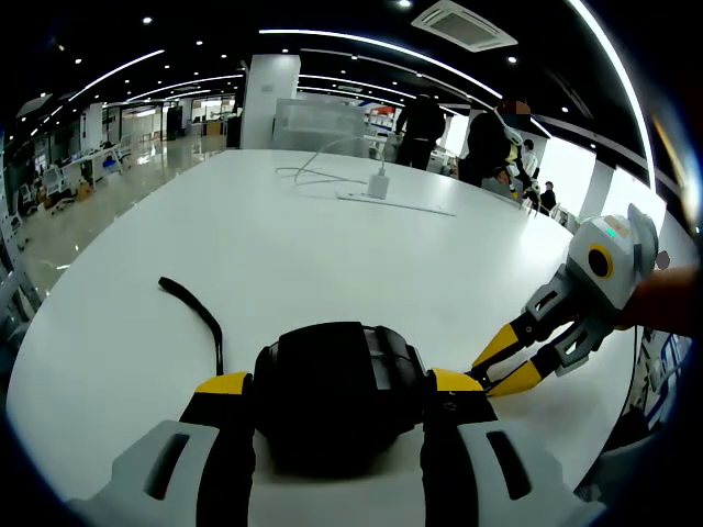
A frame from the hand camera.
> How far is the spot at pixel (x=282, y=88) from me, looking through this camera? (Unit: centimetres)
319.8
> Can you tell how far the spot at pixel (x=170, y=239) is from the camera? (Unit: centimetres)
26.4
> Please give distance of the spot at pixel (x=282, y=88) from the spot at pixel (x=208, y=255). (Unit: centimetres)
451.3
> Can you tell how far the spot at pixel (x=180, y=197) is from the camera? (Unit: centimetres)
38.8
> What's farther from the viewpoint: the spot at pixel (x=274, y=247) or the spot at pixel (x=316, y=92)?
spot at pixel (x=316, y=92)
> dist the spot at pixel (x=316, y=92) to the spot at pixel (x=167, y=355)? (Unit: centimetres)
671.0
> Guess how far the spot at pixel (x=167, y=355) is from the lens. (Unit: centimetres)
13.8
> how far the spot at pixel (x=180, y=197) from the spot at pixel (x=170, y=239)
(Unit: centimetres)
19.6
